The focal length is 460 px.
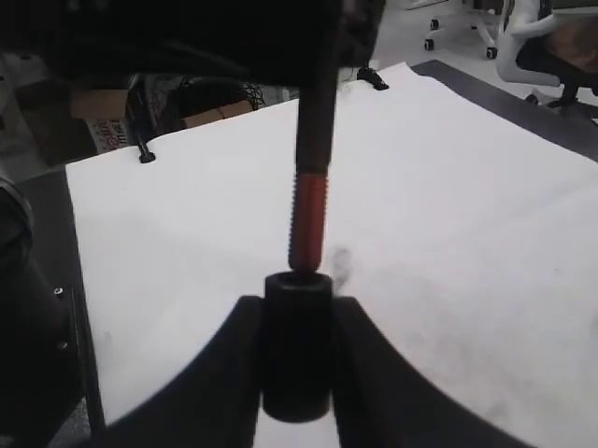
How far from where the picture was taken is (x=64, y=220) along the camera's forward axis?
1.882 ft

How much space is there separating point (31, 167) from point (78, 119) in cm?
35.6

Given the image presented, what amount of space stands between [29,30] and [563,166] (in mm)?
610

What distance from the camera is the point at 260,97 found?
2201mm

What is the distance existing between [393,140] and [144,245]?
37.1 cm

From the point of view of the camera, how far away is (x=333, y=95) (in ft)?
0.387

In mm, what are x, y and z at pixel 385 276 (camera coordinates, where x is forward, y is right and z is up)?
(459, 85, -74)

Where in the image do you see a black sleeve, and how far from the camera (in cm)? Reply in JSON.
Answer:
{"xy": [297, 350], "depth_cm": 10.8}

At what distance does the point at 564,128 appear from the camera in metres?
0.653

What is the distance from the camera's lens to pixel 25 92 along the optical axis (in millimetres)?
2052

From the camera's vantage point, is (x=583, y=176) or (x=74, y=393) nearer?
(x=74, y=393)

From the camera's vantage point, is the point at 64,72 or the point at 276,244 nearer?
the point at 64,72

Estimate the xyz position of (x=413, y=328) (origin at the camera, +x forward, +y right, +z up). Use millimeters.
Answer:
(408, 101, -111)

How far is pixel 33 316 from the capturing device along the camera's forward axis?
0.394m

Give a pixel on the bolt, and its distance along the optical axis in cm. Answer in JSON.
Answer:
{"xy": [307, 225], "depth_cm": 12.8}

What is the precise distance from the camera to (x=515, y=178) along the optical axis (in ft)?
1.869

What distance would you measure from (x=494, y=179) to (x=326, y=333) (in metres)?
0.520

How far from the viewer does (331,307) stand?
110 mm

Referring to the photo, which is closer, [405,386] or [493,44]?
[405,386]
